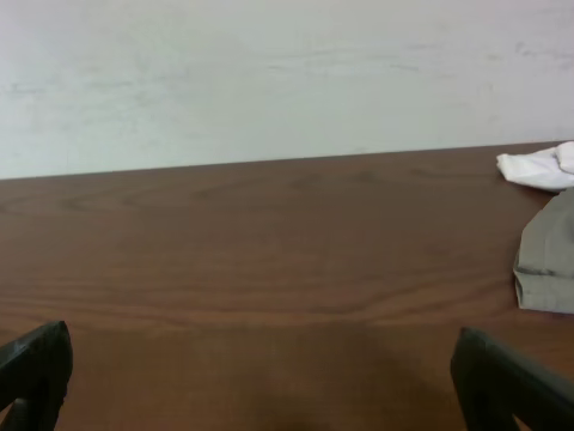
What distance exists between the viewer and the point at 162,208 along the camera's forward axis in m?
0.496

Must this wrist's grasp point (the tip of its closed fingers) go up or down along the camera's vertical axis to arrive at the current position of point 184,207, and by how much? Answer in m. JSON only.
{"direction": "up", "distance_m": 0.044}

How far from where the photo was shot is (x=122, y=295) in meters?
0.360

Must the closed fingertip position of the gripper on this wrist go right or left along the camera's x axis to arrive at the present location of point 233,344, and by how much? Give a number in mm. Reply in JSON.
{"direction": "left", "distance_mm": 36}

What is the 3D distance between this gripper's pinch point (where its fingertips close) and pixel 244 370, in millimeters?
206

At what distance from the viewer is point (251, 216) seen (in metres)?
0.466

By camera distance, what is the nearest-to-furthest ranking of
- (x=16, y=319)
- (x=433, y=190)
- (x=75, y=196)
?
(x=16, y=319)
(x=433, y=190)
(x=75, y=196)

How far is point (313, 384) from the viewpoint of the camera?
0.270 metres

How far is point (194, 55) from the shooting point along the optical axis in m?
0.523

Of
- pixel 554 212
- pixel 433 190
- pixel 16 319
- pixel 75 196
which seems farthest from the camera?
pixel 75 196

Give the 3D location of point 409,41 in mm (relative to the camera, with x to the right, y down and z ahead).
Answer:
(157, -225, 508)

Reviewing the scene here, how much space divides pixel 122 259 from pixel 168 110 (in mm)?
252

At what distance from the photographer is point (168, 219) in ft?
1.547

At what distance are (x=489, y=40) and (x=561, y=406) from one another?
0.550 meters

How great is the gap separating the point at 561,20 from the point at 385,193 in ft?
0.989

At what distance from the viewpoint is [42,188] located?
0.580 m

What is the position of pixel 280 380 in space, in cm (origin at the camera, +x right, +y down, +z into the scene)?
(-0.5, 11.6, 27.5)

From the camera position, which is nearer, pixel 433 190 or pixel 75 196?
pixel 433 190

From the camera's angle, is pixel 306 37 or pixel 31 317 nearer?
pixel 31 317

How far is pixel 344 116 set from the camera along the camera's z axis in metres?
0.559

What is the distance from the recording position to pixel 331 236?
41.9cm

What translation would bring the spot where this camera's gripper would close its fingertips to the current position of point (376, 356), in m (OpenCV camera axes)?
(0.071, 0.068, 0.193)

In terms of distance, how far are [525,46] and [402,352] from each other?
17.37 inches

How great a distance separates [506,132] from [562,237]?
9.36 inches

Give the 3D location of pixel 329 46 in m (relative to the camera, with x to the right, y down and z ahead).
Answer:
(0.055, -0.223, 0.513)

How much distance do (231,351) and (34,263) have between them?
0.269 meters
